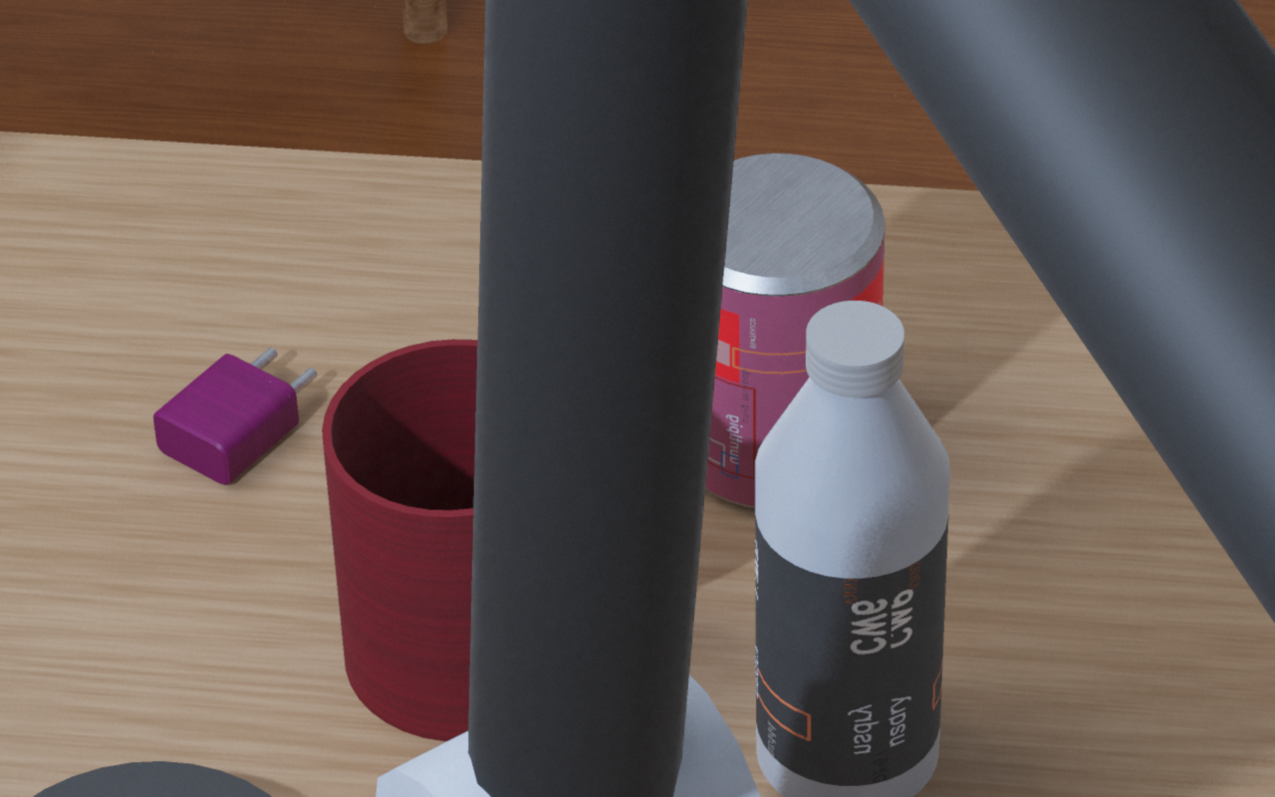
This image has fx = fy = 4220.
The bottle located at <851, 571> and the spot at pixel <1138, 405>: distance (metres)?
Answer:
0.54 metres
Which would the camera see as farther away: the spot at pixel <515, 466> or the plug located at <229, 416>?
Answer:
The plug located at <229, 416>
Which sits closer to the camera, the spot at pixel <413, 530> or the spot at pixel <896, 205>, in this frame?
Answer:
The spot at pixel <413, 530>
Tell me the distance from the viewpoint to the spot at pixel <238, 561>. Measure in metres.
Answer:
1.49 metres
